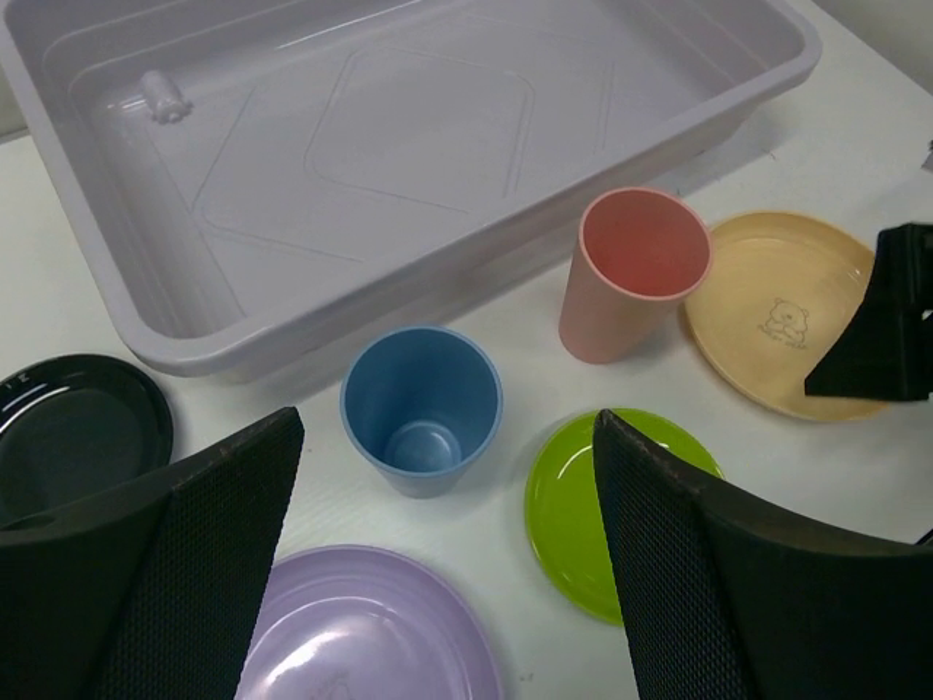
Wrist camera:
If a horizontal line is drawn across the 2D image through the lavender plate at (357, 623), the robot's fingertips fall above it.
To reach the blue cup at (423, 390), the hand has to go left.
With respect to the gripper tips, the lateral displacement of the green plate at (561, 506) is 7.4 cm right.
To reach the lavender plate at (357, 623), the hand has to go left.
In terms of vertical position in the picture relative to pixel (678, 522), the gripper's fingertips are further up.
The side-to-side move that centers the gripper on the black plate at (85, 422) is 27.1 cm left.
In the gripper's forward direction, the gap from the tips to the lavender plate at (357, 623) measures 1.7 cm.
